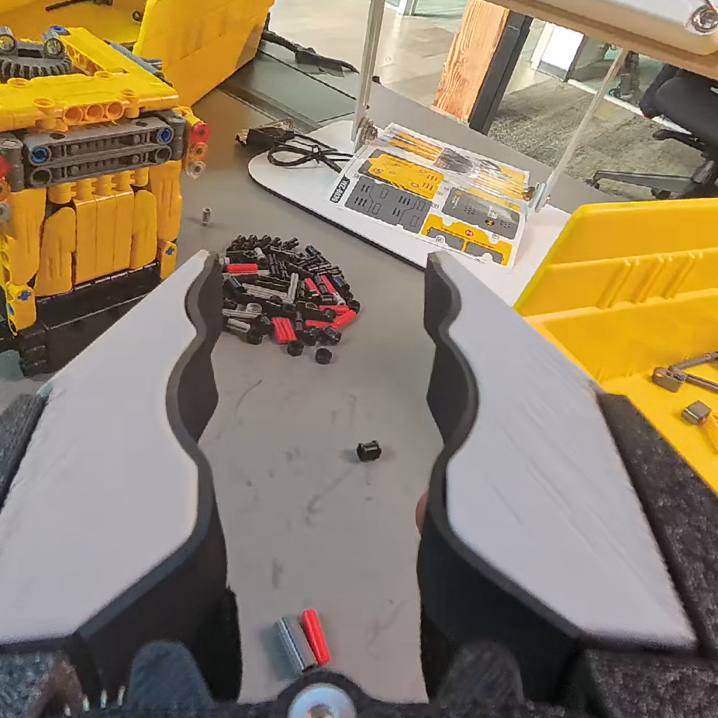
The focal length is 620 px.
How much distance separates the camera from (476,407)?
93mm

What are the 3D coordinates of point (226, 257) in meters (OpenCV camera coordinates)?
(-0.074, -0.056, 0.331)

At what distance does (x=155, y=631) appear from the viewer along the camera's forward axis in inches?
2.71

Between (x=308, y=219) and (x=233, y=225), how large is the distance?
5.2 centimetres

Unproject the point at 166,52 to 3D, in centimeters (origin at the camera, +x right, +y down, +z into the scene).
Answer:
(-12.1, -18.9, 36.6)

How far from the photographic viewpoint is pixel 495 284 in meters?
0.384

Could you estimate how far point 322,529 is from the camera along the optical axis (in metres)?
0.231

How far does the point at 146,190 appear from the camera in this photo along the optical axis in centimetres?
23.5

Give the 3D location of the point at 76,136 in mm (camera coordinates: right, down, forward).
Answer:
(-96, -75, 199)

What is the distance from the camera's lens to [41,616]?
64 mm

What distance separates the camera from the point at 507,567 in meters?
0.071

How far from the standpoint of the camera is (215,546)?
0.074 metres

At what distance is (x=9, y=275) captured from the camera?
216 mm
